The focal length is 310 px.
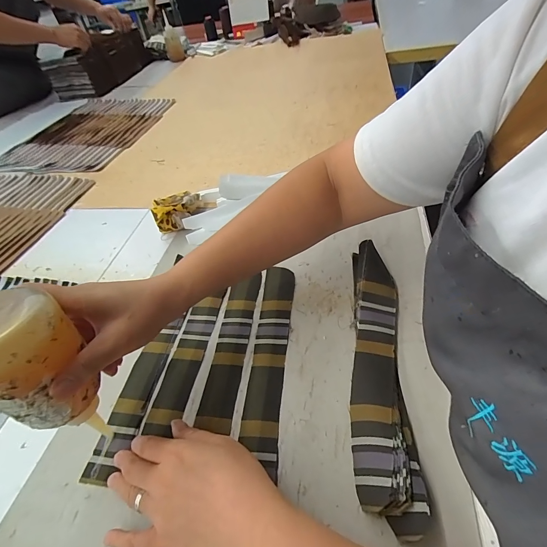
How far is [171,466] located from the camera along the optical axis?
8.79 inches

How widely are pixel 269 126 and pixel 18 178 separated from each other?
56.6 cm

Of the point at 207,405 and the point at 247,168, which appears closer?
the point at 207,405

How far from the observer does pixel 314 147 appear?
0.626 m

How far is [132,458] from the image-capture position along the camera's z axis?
9.72 inches

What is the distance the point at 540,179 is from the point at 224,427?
28.9 centimetres

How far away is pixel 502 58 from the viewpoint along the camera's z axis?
0.589ft

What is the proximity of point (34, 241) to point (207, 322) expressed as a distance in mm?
384

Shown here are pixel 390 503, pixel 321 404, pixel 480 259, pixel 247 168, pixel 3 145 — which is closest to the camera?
pixel 480 259

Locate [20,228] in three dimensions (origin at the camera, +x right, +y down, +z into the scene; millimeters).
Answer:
(-456, -82, 563)

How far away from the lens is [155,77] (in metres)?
1.154

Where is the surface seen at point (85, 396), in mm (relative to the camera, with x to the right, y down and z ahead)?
(-138, 91, 230)

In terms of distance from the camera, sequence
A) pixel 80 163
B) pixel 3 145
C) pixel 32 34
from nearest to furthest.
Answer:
pixel 80 163 → pixel 3 145 → pixel 32 34

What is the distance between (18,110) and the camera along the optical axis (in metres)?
0.987

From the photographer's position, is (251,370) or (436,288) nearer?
(436,288)

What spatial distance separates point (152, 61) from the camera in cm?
124.2

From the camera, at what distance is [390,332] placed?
31.5 centimetres

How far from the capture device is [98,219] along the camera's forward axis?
0.558 metres

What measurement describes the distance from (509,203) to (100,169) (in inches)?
29.80

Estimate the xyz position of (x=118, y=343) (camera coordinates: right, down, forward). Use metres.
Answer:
(-0.116, 0.052, 0.234)

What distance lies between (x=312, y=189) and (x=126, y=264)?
0.310m

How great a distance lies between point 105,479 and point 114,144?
741 millimetres

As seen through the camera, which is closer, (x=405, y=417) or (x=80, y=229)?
(x=405, y=417)
